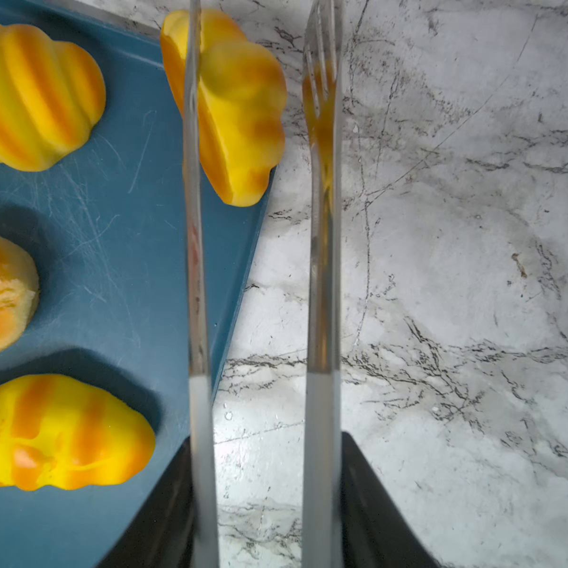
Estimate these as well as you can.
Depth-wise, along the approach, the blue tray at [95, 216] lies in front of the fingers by 5 inches.
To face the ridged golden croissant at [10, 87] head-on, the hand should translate 5 inches to the left and 4 inches up.
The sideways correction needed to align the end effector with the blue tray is 4 inches to the left.
